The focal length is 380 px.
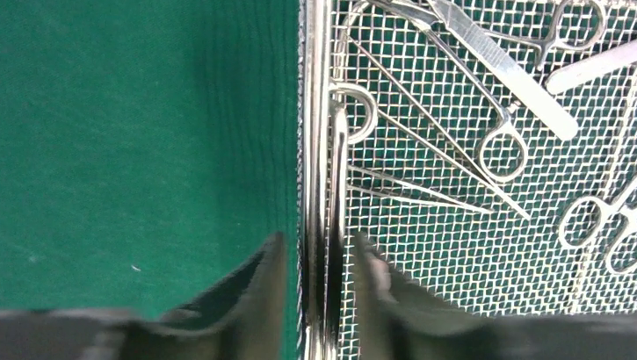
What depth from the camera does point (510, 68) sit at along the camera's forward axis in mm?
175

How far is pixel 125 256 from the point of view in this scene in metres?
0.17

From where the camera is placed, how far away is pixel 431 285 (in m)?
0.20

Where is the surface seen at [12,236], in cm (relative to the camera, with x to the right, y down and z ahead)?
(-13.2, 2.5, 16.3)

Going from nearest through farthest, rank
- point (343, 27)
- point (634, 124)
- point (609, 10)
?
1. point (343, 27)
2. point (609, 10)
3. point (634, 124)

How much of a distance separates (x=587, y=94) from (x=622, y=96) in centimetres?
2.1

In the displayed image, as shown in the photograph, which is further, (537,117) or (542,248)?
(542,248)

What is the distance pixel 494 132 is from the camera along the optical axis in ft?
0.60

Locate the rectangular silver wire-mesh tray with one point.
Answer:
[314,112]

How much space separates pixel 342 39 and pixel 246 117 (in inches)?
2.05

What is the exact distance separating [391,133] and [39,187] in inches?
6.01

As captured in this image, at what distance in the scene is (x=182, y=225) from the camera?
0.574 ft

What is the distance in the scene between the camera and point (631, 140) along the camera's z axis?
200mm

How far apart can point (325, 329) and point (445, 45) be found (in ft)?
0.42

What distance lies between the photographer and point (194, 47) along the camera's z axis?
0.16 m

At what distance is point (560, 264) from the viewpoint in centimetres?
21.3

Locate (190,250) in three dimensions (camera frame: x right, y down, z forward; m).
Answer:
(-0.061, 0.033, 0.179)

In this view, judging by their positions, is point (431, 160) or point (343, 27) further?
point (431, 160)
